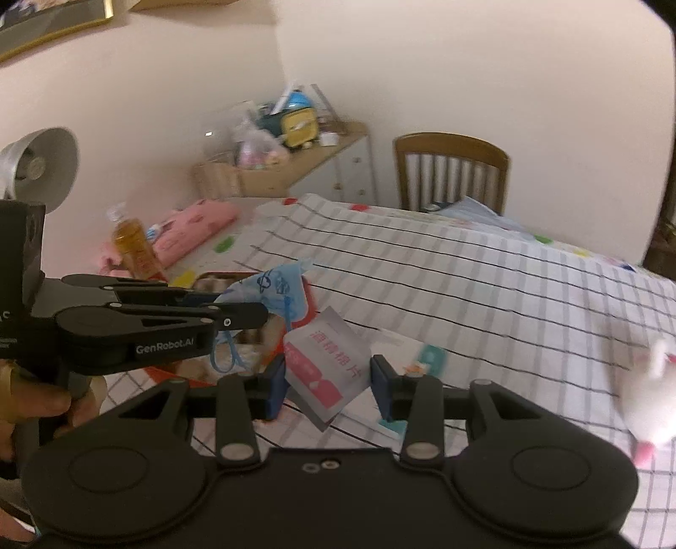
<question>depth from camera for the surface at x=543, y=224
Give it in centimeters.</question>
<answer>That's 104.2 cm.</answer>
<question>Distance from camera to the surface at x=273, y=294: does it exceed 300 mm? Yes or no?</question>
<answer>No.</answer>
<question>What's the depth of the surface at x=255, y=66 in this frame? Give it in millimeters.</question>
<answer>Approximately 978 mm.</answer>
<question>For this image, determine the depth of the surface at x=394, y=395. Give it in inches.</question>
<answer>3.9 in or so.</answer>
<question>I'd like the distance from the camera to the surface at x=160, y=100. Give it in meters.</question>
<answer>I'd estimate 0.708 m.</answer>
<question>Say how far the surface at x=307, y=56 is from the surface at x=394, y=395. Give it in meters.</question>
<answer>Around 1.377 m.</answer>
